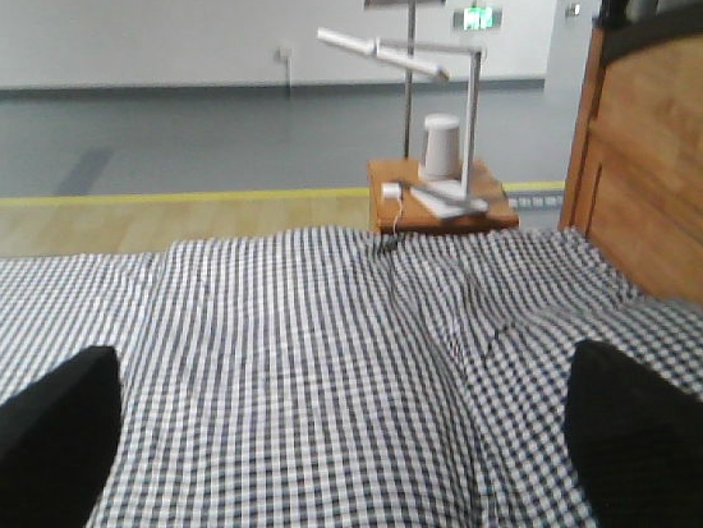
Give a pixel on a wooden headboard, and its distance along the optical axis in meters.
column 666, row 163, 1.2 metres
Depth of the sheet located at column 309, row 368 from the viewer? In meters, please. No need to be exact.
About 1.1 metres
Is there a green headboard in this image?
No
